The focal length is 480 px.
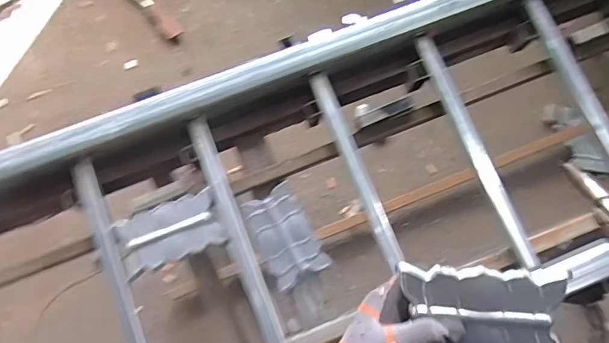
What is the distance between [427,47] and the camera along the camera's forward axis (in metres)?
0.693

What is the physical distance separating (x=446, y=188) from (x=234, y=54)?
845 millimetres

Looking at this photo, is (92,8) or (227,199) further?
(92,8)

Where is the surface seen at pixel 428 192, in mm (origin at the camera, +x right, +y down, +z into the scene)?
(387, 66, 1493)

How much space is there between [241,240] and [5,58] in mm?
1586

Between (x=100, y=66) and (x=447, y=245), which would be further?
(x=100, y=66)

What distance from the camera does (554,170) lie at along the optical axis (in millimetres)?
1654

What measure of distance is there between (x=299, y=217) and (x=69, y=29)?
1461 mm

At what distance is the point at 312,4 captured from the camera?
170.2 centimetres

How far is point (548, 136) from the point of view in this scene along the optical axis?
1.607m

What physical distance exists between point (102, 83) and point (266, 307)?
4.426ft

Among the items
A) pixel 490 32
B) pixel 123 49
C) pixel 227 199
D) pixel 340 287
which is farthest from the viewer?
pixel 123 49

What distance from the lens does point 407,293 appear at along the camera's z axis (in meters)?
0.416

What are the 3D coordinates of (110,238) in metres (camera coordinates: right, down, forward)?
(-0.258, 0.089, 0.638)

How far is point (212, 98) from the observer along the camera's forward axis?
0.670 m

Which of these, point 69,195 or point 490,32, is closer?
point 69,195

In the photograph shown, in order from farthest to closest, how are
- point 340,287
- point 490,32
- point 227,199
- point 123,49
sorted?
point 123,49 > point 340,287 > point 490,32 > point 227,199

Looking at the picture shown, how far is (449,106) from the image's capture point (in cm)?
68.3

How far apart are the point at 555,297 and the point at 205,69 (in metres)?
1.464

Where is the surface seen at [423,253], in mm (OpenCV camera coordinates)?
(307, 209, 1232)

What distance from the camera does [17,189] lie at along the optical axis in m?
0.651

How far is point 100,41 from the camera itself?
5.549 ft

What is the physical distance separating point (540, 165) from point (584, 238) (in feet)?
3.716
